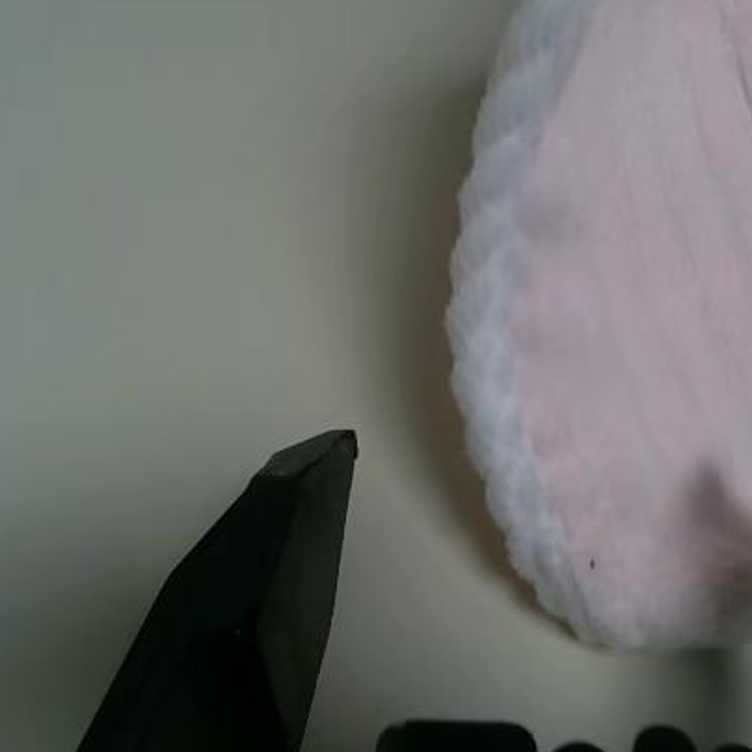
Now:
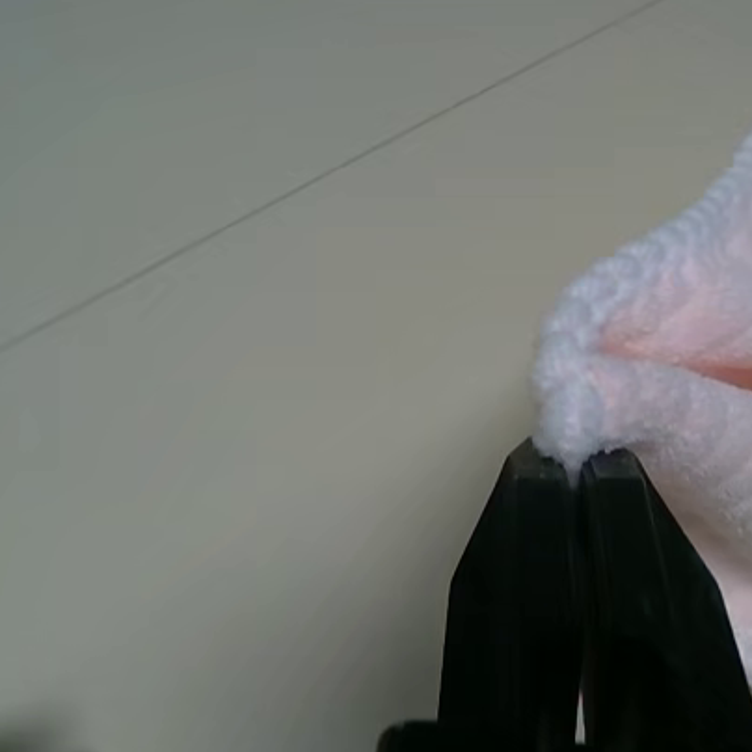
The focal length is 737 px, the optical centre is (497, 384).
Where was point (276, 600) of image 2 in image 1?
out of view
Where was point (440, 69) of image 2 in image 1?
out of view
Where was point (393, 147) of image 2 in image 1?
out of view
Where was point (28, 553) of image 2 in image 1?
out of view
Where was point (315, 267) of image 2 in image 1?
out of view
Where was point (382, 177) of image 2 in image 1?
out of view
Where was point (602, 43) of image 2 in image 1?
out of view
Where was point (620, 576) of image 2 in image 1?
on the gripper
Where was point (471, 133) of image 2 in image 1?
out of view
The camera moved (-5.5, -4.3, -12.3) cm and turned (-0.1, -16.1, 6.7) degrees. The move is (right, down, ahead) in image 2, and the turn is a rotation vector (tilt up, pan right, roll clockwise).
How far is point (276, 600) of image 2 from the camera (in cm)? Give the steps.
Match in image 1: out of view, so can't triangulate
Estimated depth ≈ 24.9 cm
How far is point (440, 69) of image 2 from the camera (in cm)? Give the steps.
Match in image 1: out of view, so can't triangulate
Estimated depth ≈ 44.6 cm
